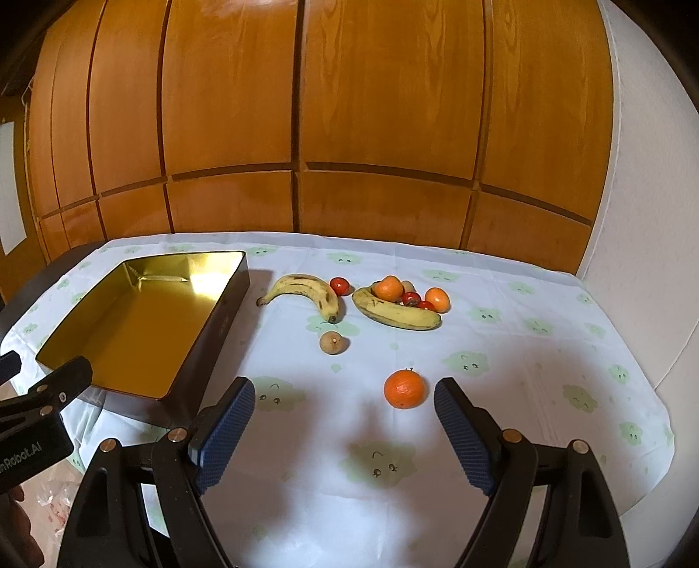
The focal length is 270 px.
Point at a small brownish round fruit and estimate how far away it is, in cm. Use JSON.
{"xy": [333, 344], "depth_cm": 30.0}
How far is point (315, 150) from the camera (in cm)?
49.1
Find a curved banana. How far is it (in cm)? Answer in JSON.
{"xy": [304, 285], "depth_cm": 39.1}
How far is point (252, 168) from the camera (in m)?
0.525
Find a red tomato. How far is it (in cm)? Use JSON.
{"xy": [340, 286], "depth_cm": 40.1}
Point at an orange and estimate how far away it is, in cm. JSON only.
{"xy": [404, 389], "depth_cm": 23.9}
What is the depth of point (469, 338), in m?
0.343
